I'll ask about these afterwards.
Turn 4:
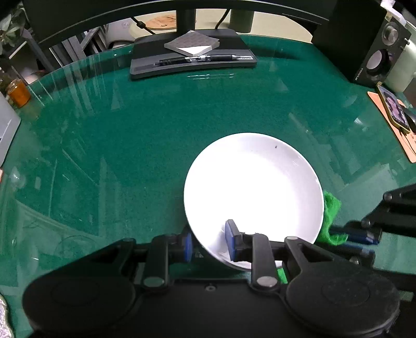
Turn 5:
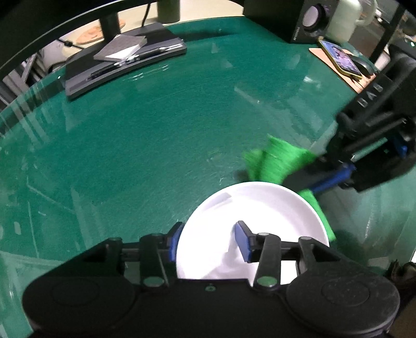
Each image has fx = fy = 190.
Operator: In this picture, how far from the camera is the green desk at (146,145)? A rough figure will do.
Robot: 0.21m
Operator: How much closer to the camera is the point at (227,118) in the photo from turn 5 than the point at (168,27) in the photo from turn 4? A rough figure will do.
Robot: 0.24m
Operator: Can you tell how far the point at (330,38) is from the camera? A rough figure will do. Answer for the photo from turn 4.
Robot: 0.33m
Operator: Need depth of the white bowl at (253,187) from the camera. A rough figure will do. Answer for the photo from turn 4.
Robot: 0.16m
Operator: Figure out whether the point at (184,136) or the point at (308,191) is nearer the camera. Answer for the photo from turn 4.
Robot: the point at (308,191)
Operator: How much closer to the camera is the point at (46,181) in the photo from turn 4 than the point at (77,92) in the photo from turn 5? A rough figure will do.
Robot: 0.04m
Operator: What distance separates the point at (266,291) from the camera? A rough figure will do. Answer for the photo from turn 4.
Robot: 0.06m
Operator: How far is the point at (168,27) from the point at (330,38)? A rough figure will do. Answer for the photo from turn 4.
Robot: 0.49m
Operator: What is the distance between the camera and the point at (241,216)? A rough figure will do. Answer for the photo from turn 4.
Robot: 0.15m
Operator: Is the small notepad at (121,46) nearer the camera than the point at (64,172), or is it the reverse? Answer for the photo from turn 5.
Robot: the point at (64,172)
